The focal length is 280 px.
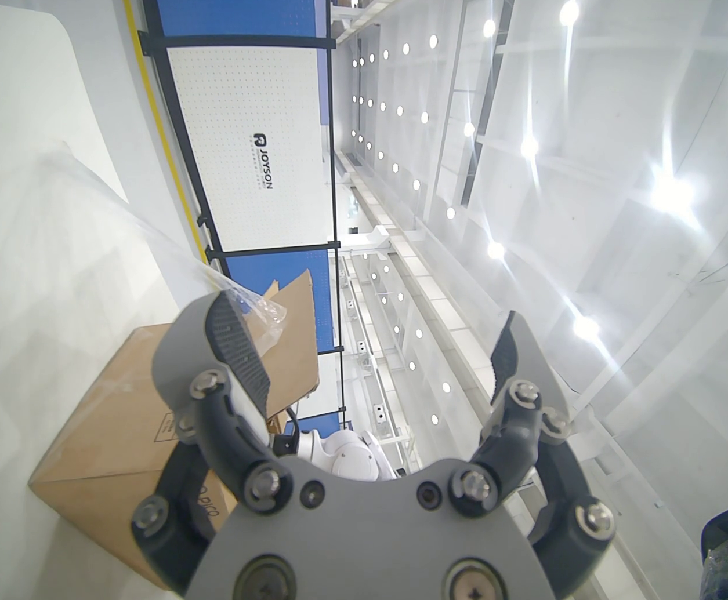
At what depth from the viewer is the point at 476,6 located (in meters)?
7.019

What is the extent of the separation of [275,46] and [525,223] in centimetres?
712.4

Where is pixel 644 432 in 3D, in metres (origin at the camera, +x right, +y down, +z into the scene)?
(5.486, 2.615, 4.872)

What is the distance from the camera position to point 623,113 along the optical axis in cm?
447.1

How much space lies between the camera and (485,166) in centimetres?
790.0

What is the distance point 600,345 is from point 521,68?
678.4 cm

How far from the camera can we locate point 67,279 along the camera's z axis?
0.936 ft

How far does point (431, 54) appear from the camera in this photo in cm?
888.0

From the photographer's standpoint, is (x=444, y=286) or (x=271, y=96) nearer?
(x=271, y=96)

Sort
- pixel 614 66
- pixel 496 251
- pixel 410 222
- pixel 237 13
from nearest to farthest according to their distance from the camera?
pixel 237 13, pixel 614 66, pixel 496 251, pixel 410 222

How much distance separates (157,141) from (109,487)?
2.167 meters

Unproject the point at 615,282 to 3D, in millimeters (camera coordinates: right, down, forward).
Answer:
(5117, -365, 5323)

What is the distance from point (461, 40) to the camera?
7.720m

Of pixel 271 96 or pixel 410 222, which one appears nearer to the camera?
pixel 271 96

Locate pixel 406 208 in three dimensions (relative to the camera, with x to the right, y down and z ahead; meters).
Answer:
(1.744, -3.765, 11.325)

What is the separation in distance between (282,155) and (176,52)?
0.835 metres

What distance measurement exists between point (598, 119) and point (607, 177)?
44.56 inches

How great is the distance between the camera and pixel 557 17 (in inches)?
200.93

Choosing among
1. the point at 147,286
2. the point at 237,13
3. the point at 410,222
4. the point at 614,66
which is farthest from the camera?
the point at 410,222

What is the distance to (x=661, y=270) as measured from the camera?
178.91 inches

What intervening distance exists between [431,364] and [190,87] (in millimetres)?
8913

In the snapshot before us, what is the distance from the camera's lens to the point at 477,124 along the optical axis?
7.874m

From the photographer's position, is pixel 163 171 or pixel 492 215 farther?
pixel 492 215
